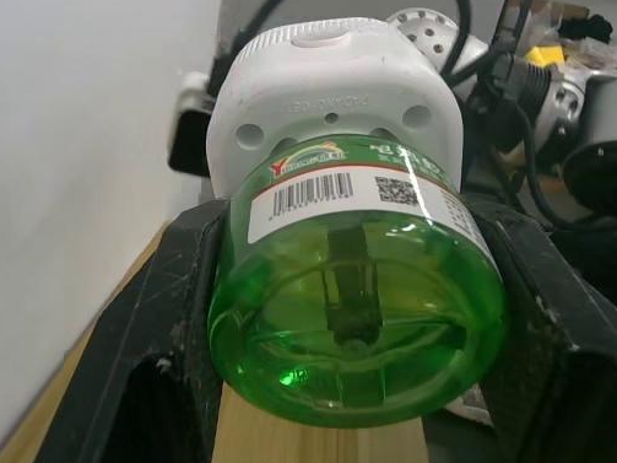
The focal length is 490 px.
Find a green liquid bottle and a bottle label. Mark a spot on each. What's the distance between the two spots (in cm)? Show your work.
Green liquid bottle: pixel (363, 264), depth ≈ 6.3 cm
Bottle label: pixel (344, 173), depth ≈ 6.9 cm
Gap in the image plane ≈ 1.2 cm
Depth gap = 6.9 − 6.3 = 0.6 cm
Distance = √(gap in the image plane² + depth gap²) = √(1.2² + 0.6²) = 1.3 cm
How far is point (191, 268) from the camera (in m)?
0.067
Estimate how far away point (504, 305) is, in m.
0.067
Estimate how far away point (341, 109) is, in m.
0.103
